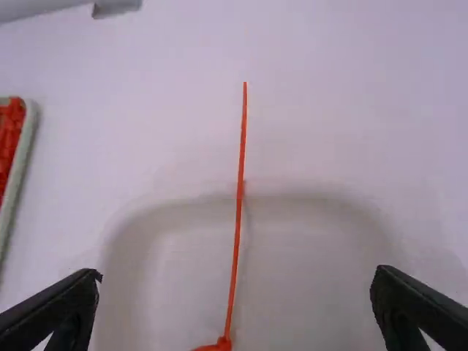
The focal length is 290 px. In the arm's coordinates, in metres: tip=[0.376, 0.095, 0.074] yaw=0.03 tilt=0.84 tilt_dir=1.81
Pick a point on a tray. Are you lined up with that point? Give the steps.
Tray: pixel (20, 164)
Where the gripper would land if it went straight down: (273, 285)
Error right in the picture ≈ -0.235 m
Error up in the picture ≈ 0.109 m
Picture right, in the arm's axes = (cos(yaw), sin(yaw)) = (cos(0.03), sin(0.03)) = (1.000, 0.030)
Picture up, in the arm's axes = (-sin(yaw), cos(yaw)) = (-0.030, 1.000)
Move = error right × picture right + error up × picture up = -0.235 × (1.000, 0.030) + 0.109 × (-0.030, 1.000) = (-0.238, 0.102) m
New position = tip + move = (0.376, 0.095) + (-0.238, 0.102) = (0.138, 0.197) m
Distance to move = √((-0.238)² + 0.102²) = 0.259 m
Lined up (within 0.02 m)? 0.259 ≥ 0.02, so no
